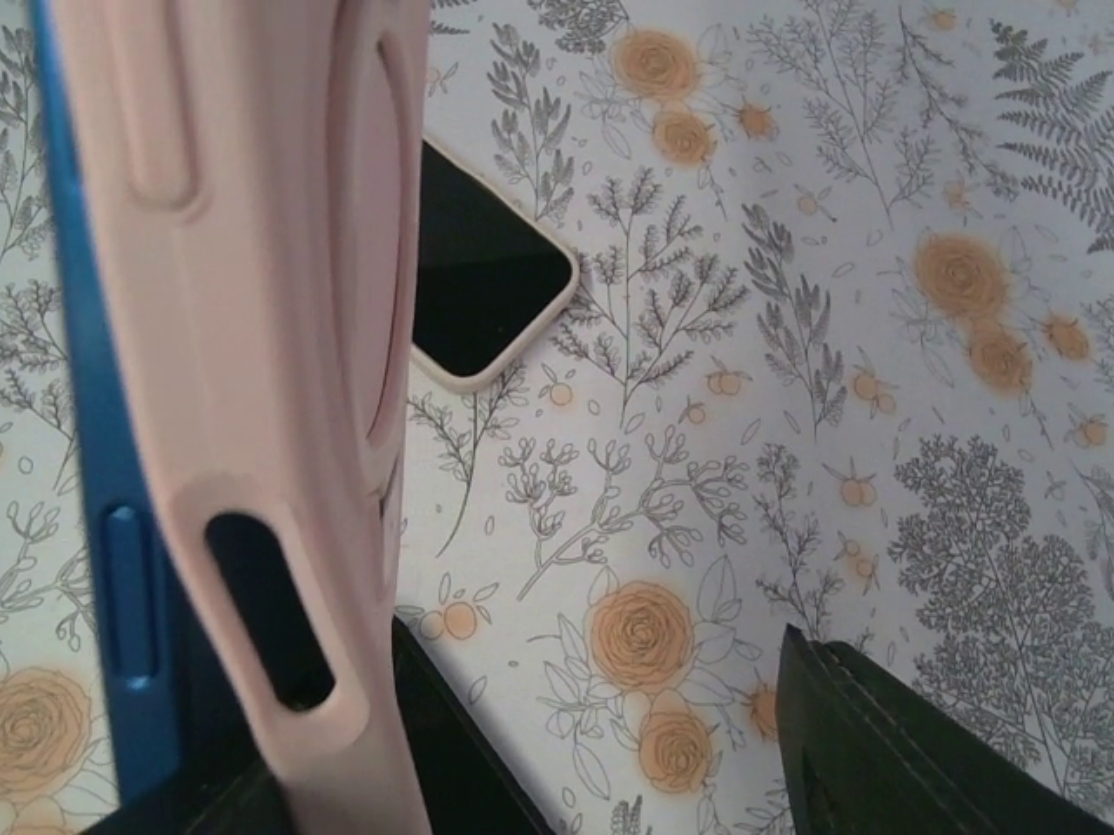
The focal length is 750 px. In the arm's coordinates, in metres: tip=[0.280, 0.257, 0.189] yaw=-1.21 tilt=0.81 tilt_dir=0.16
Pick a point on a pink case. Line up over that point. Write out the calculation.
Pink case: at (246, 100)
Where the gripper would land: (495, 693)
Gap right in the picture ~ -0.033 m
Gap up in the picture ~ 0.032 m
Picture right, in the arm's axes = (cos(yaw), sin(yaw)) = (cos(-1.21), sin(-1.21)) = (0.353, -0.936)
Picture up, in the arm's axes = (-sin(yaw), cos(yaw)) = (0.936, 0.353)
Move = gap right * picture right + gap up * picture up = -0.033 * (0.353, -0.936) + 0.032 * (0.936, 0.353) = (0.018, 0.042) m
New position = tip + move = (0.280, 0.257) + (0.018, 0.042) = (0.298, 0.299) m
Distance to move = sqrt(0.018**2 + 0.042**2) = 0.046 m
Already lined up (within 0.02 m)? 0.046 >= 0.02, so no
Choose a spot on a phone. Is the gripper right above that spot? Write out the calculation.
Phone: at (496, 270)
Where the gripper would land: (495, 693)
Gap right in the picture ~ -0.007 m
Gap up in the picture ~ 0.157 m
Picture right, in the arm's axes = (cos(yaw), sin(yaw)) = (cos(-1.21), sin(-1.21)) = (0.353, -0.936)
Picture up, in the arm's axes = (-sin(yaw), cos(yaw)) = (0.936, 0.353)
Move = gap right * picture right + gap up * picture up = -0.007 * (0.353, -0.936) + 0.157 * (0.936, 0.353) = (0.144, 0.062) m
New position = tip + move = (0.280, 0.257) + (0.144, 0.062) = (0.424, 0.319) m
Distance to move = sqrt(0.144**2 + 0.062**2) = 0.157 m
Lined up (within 0.02 m)? 0.157 >= 0.02, so no
